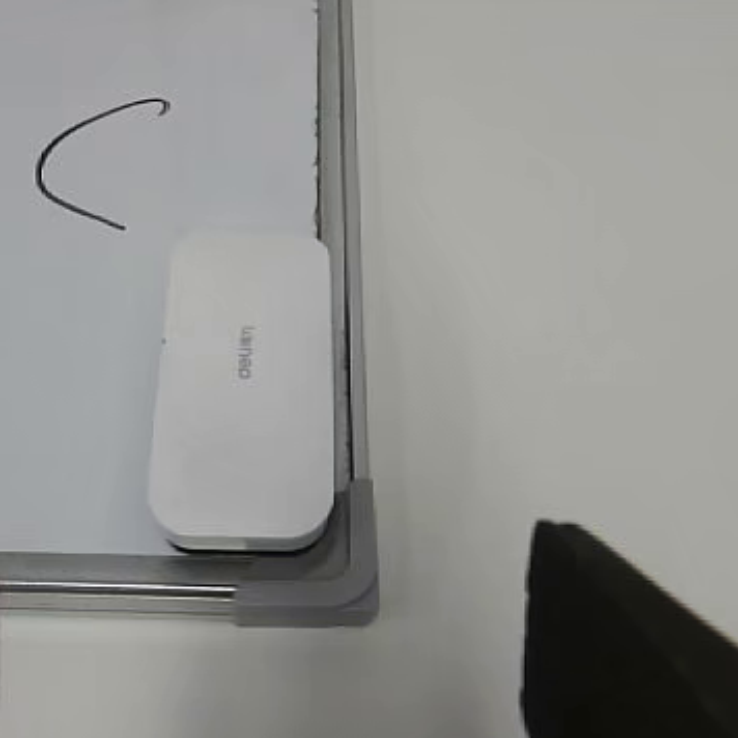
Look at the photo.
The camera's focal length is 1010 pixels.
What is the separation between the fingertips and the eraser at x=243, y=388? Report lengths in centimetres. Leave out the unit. 23.3
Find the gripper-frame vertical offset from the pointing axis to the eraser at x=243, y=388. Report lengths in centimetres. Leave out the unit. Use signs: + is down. 7.5
